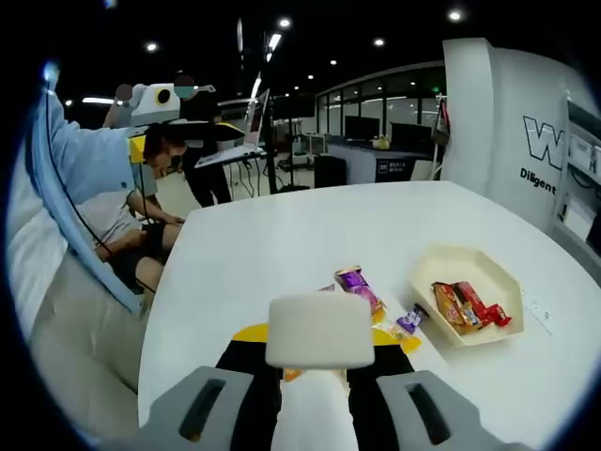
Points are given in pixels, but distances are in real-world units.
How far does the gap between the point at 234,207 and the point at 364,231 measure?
0.37m

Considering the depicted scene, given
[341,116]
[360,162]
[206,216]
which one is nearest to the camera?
[206,216]

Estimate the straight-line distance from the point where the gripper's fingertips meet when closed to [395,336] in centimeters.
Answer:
10.3

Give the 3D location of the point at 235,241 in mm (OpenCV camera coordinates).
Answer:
(-153, 15, 379)

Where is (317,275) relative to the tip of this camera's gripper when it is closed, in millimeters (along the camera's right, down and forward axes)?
(-2, 6, 165)

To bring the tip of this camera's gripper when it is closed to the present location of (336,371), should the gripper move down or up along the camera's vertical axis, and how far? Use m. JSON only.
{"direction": "down", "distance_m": 0.081}

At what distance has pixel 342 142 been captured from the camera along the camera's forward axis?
9.037 feet

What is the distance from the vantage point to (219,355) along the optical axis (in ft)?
0.57

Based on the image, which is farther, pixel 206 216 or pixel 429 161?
pixel 429 161

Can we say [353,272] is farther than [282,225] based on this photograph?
No

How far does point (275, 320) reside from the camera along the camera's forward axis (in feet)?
0.21

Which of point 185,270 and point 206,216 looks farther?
point 206,216

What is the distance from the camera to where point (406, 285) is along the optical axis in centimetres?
26.5

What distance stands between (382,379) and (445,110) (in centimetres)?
277.0

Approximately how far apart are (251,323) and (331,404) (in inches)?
5.26

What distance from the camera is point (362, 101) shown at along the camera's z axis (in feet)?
12.95

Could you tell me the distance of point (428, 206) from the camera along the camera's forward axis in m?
0.53

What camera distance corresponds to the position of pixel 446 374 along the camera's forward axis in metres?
0.14

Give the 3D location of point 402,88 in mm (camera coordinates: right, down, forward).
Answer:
(1792, -2875, 2821)

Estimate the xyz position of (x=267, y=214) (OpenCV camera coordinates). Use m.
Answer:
(-0.110, -0.049, 0.486)

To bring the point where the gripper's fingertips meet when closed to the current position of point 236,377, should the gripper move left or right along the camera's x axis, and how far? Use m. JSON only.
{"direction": "left", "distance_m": 0.037}

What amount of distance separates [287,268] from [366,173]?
2.12m

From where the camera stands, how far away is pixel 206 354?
0.563 feet

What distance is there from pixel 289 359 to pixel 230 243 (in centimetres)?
35.7

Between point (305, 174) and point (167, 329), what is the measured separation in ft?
12.90

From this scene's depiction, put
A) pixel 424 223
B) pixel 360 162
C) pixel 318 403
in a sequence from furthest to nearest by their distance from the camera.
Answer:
1. pixel 360 162
2. pixel 424 223
3. pixel 318 403

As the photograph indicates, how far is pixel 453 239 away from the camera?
1.209 feet
